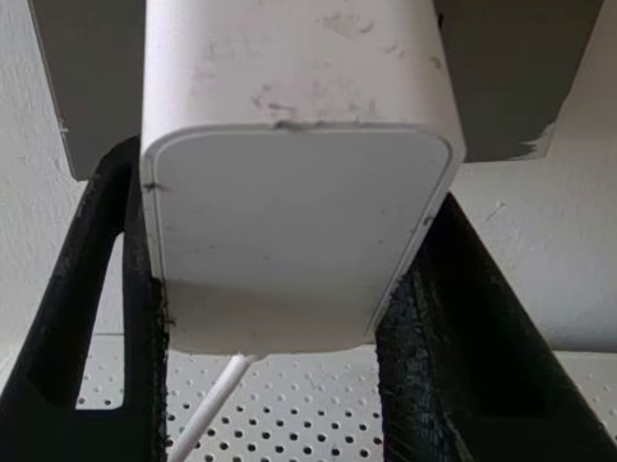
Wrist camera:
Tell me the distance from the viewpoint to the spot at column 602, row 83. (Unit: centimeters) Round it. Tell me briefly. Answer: The depth of the spot at column 602, row 83 is 14cm.
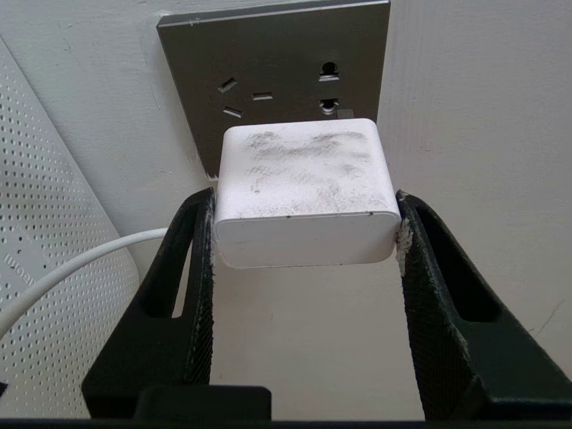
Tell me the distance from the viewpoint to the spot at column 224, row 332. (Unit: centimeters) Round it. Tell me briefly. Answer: The depth of the spot at column 224, row 332 is 34cm.
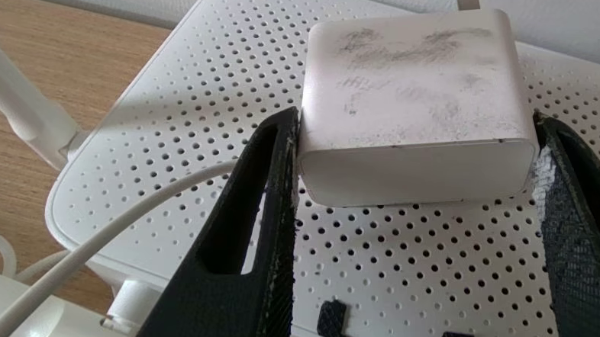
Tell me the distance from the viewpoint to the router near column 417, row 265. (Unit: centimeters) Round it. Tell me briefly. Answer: The depth of the router near column 417, row 265 is 13cm.
